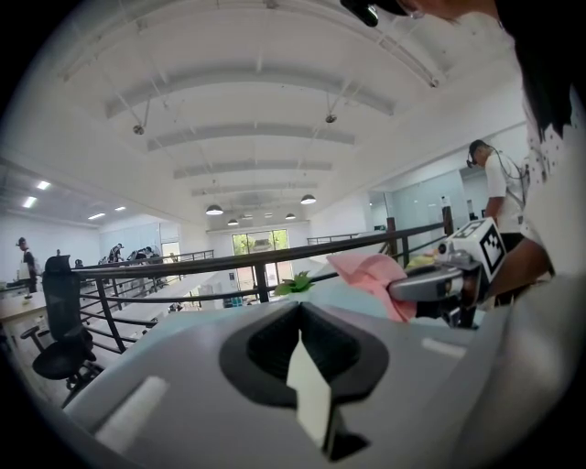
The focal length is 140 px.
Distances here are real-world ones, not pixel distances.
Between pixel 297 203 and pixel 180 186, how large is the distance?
526.0cm

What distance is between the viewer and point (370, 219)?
173.43 inches

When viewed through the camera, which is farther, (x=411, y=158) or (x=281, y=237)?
(x=281, y=237)

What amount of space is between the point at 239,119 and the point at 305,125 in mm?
1639

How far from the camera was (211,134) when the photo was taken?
2.618 m

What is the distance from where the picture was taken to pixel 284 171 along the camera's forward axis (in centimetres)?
504.3

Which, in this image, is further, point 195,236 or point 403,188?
point 195,236

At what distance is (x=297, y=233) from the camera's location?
6702mm

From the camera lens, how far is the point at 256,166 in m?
4.420

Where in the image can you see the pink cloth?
(371, 276)

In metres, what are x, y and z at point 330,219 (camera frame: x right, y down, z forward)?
(1.512, -0.673, 6.116)

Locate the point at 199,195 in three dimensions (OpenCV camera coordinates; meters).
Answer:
(-4.187, -1.653, 5.057)

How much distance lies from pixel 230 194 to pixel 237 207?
0.707 meters

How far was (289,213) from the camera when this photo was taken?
671.2 cm

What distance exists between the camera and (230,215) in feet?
20.384

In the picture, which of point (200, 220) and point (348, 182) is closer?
point (348, 182)

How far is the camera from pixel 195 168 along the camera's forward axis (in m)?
3.814

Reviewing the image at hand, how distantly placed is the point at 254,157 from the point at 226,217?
3.348 meters
